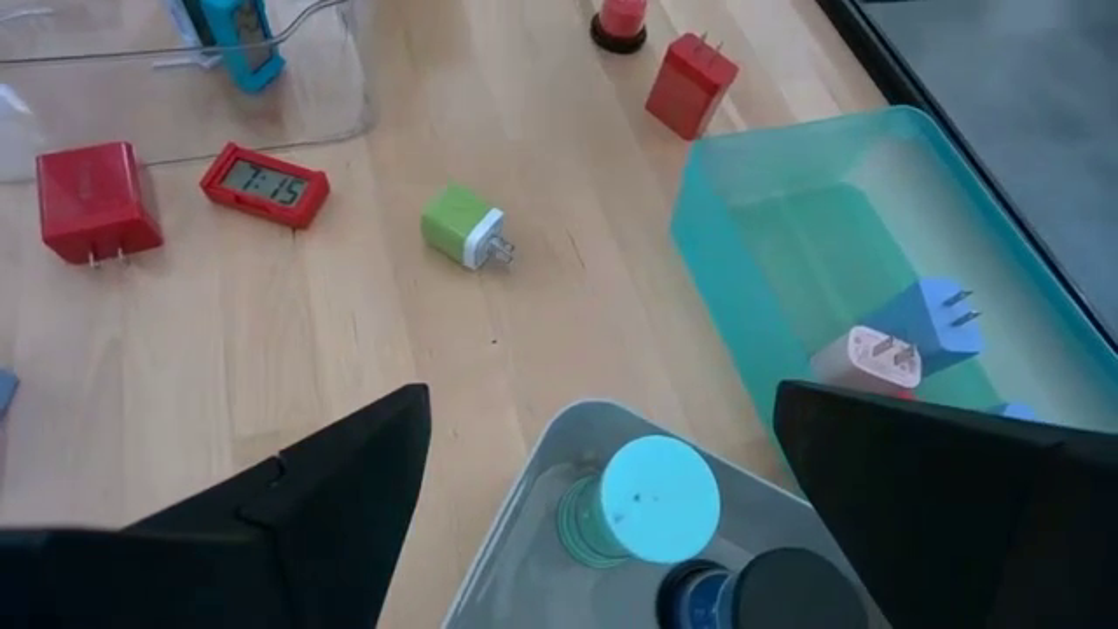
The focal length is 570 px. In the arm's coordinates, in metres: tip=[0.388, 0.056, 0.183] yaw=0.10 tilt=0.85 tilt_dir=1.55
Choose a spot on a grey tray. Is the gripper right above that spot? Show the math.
Grey tray: at (523, 542)
Spot straight below the gripper: (526, 530)
Offset right in the picture ≈ -0.002 m
Offset up in the picture ≈ -0.006 m
Picture right, in the arm's axes = (cos(yaw), sin(yaw)) = (cos(0.10), sin(0.10)) = (0.995, 0.100)
Picture up, in the arm's axes = (-sin(yaw), cos(yaw)) = (-0.100, 0.995)
Move = offset right × picture right + offset up × picture up = -0.002 × (0.995, 0.100) + (-0.006) × (-0.100, 0.995) = (-0.001, -0.006) m
Target = tip + move = (0.388, 0.056) + (-0.001, -0.006) = (0.387, 0.050) m
Distance to move = √((-0.001)² + (-0.006)²) = 0.006 m
Lined up (within 0.02 m)? 0.006 < 0.02, so yes
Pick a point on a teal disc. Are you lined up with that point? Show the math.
Teal disc: at (661, 498)
Spot straight below the gripper: (526, 530)
Offset right in the picture ≈ 0.039 m
Offset up in the picture ≈ 0.000 m
Picture right, in the arm's axes = (cos(yaw), sin(yaw)) = (cos(0.10), sin(0.10)) = (0.995, 0.100)
Picture up, in the arm's axes = (-sin(yaw), cos(yaw)) = (-0.100, 0.995)
Move = offset right × picture right + offset up × picture up = 0.039 × (0.995, 0.100) + 0.000 × (-0.100, 0.995) = (0.039, 0.004) m
Target = tip + move = (0.388, 0.056) + (0.039, 0.004) = (0.427, 0.060) m
Distance to move = √(0.039² + 0.004²) = 0.039 m
Lined up (within 0.02 m)? 0.039 ≥ 0.02, so no
